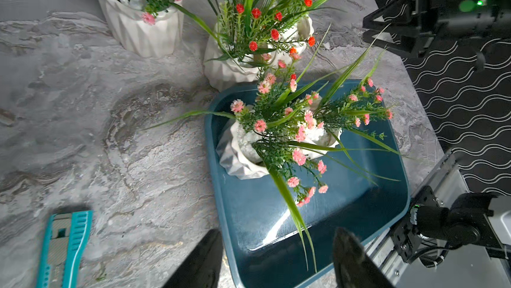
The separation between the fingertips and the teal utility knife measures 24.4 cm.
